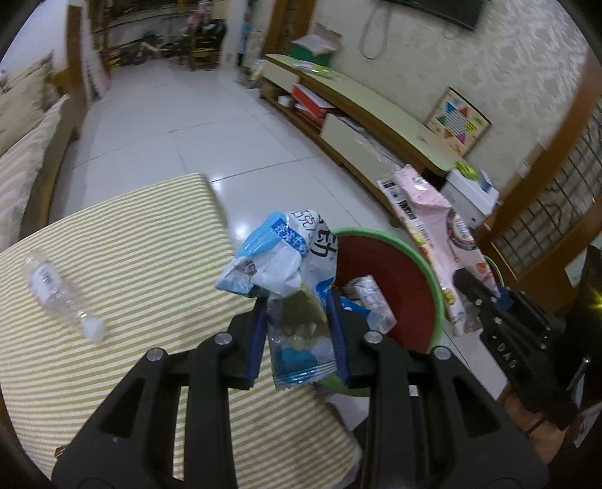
The vector from the surface at column 327, row 69 to the surface at column 169, row 328 has a length of 1.636 m.
The scene depth at the surface at column 169, row 328 is 0.223 m.
The z-distance from the camera to the surface at column 307, row 358 is 0.107 m.
